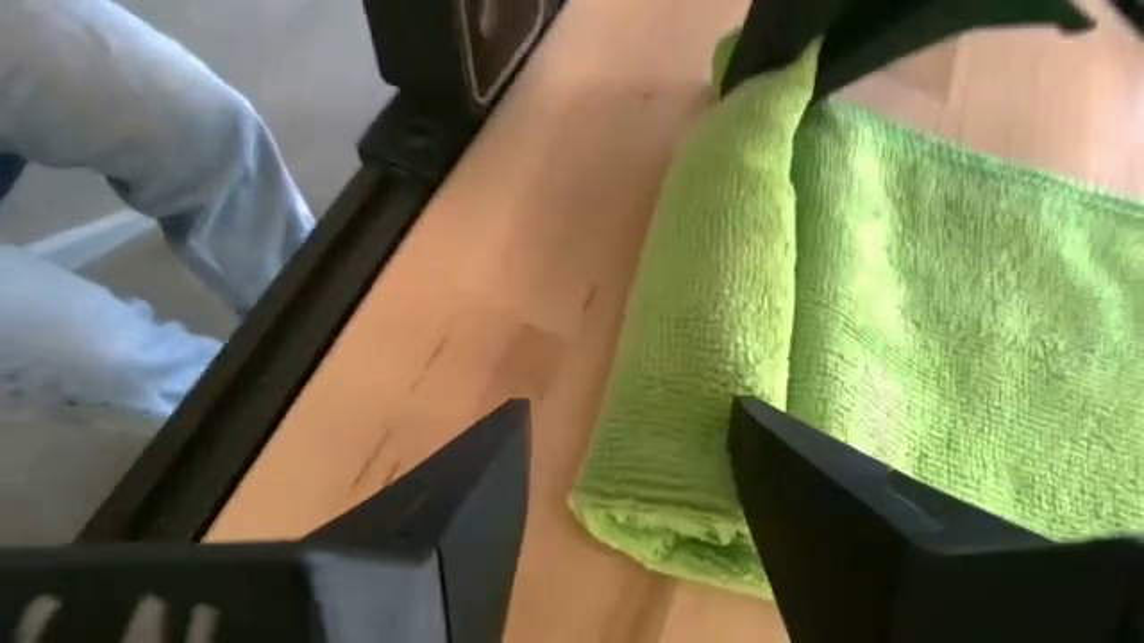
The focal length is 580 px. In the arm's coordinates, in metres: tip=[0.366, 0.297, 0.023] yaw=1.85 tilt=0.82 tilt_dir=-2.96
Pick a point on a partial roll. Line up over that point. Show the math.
Partial roll: at (706, 393)
Spot straight below the gripper: (625, 433)
Error right in the image ≈ 0.016 m
Error up in the image ≈ 0.007 m
Image right, in the arm's axes = (cos(yaw), sin(yaw)) = (cos(1.85), sin(1.85)) = (-0.276, 0.961)
Image up, in the arm's axes = (-sin(yaw), cos(yaw)) = (-0.961, -0.276)
Move = error right · image right + error up · image up = 0.016 · (-0.276, 0.961) + 0.007 · (-0.961, -0.276) = (-0.011, 0.013) m
Target = tip + move = (0.366, 0.297) + (-0.011, 0.013) = (0.355, 0.310) m
Length of the move = √((-0.011)² + 0.013²) = 0.017 m
Already lined up (within 0.02 m)? 0.017 < 0.02, so yes
